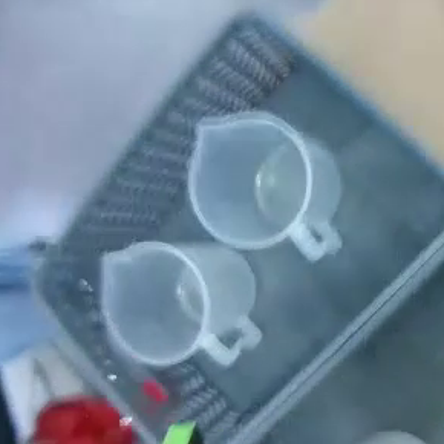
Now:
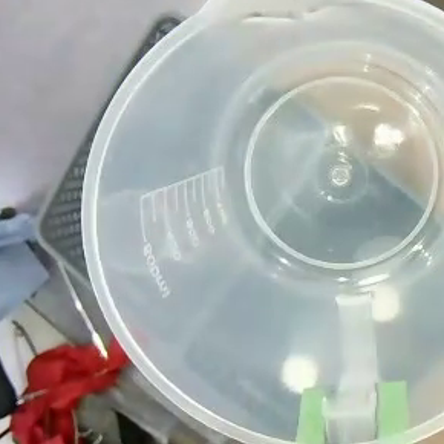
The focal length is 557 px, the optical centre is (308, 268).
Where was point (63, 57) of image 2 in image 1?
[126, 84]
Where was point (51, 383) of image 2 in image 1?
[60, 434]
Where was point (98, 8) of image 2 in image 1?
[170, 37]
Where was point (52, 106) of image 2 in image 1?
[107, 136]
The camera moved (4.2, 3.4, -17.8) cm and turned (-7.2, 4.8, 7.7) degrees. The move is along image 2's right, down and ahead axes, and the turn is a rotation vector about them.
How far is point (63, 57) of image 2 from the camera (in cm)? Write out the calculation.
In image 1: (126, 84)
Lens distortion: too large to triangulate
Depth ≈ 162.9 cm
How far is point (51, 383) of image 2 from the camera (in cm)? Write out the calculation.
In image 1: (60, 434)
Lens distortion: too large to triangulate
Depth ≈ 164.2 cm
